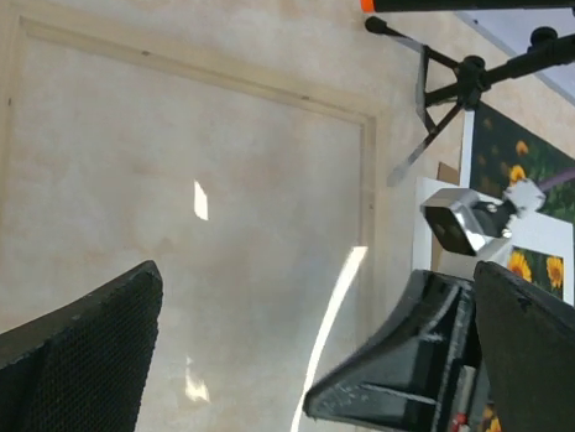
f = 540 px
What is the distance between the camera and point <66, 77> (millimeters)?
376 millimeters

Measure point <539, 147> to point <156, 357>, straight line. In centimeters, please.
55.5 centimeters

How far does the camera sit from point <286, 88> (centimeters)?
47.2 centimeters

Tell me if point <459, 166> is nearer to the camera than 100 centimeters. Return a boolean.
True

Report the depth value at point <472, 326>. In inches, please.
12.8 inches

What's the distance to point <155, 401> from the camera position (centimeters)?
38.6 centimeters

